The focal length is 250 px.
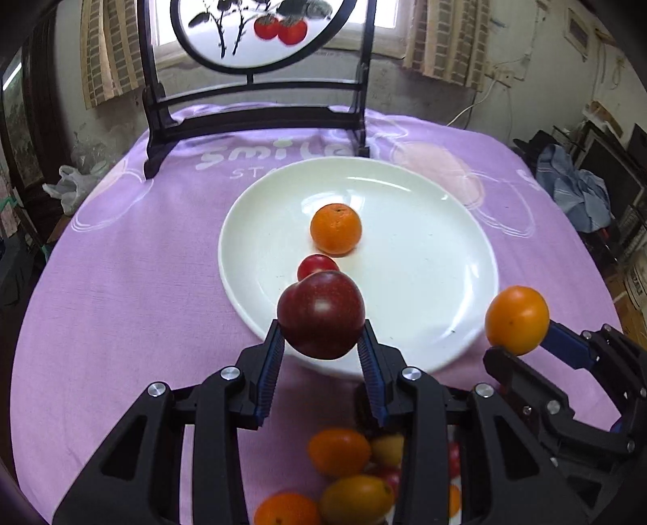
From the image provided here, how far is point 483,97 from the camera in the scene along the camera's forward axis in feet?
2.404

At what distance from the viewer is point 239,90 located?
293 mm

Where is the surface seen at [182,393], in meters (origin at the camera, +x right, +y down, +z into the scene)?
(-0.050, 0.047, 0.073)

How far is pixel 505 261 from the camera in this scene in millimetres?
240

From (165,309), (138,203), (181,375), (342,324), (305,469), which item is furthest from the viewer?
(138,203)

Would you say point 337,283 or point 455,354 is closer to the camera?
point 337,283

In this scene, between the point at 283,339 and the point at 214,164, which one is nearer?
the point at 283,339

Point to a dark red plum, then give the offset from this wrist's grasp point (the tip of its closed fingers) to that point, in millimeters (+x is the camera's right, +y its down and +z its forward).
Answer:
[321, 314], offset (1, -16, -34)

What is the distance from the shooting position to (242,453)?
12.6 cm

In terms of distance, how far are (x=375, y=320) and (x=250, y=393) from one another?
0.440ft

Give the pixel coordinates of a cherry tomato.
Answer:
(318, 265)

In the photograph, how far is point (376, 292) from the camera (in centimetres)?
20.4

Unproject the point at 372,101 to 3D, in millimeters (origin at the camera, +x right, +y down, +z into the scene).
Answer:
(218, -678, 847)

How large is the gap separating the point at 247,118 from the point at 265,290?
0.302 meters

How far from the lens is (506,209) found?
293 mm

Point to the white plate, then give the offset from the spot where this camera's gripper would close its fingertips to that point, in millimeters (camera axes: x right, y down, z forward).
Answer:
(425, 275), offset (98, -26, 85)

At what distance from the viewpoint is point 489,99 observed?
735 millimetres

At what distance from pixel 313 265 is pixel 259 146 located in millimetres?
262

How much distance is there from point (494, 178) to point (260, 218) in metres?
0.396

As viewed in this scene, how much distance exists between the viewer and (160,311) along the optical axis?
0.181 m
